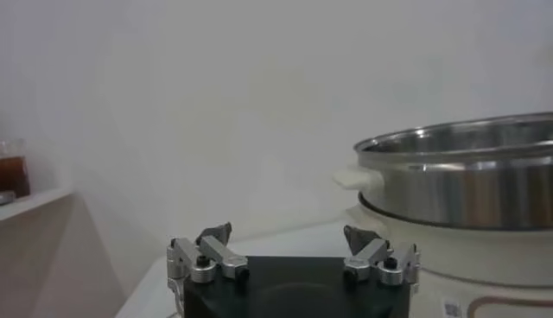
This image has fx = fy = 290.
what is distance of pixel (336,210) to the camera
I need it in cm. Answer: 72.2
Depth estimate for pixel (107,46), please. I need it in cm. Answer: 61.8
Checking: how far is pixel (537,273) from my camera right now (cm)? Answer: 25.7
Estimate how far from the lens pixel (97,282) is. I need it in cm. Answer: 71.1
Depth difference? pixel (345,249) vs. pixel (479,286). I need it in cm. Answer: 29.0
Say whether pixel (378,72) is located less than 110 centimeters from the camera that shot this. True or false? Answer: True.
